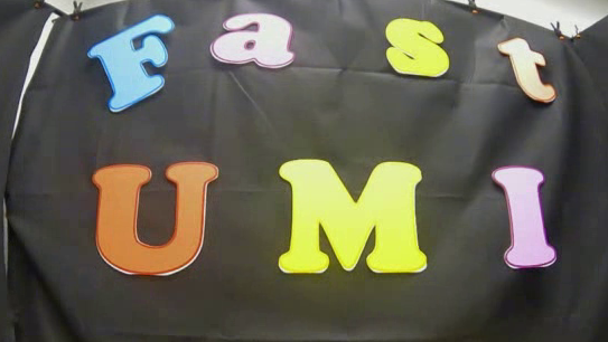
depth of pixel x=310, y=79
[A] 918 millimeters
[B] 530 millimeters
Answer: [A] 918 millimeters
depth of pixel x=465, y=203
[A] 832 millimeters
[B] 399 millimeters
Answer: [A] 832 millimeters
depth of pixel x=438, y=258
[A] 1114 millimeters
[B] 1576 millimeters
[C] 787 millimeters
[D] 2231 millimeters
Answer: [C] 787 millimeters
depth of pixel x=344, y=297
[A] 1274 millimeters
[B] 747 millimeters
[C] 438 millimeters
Answer: [B] 747 millimeters
depth of pixel x=256, y=336
[A] 407 millimeters
[B] 706 millimeters
[C] 1225 millimeters
Answer: [B] 706 millimeters
depth of pixel x=157, y=82
[A] 545 millimeters
[B] 904 millimeters
Answer: [B] 904 millimeters
Find the depth of pixel x=436, y=82.
[A] 931 millimeters
[B] 544 millimeters
Answer: [A] 931 millimeters
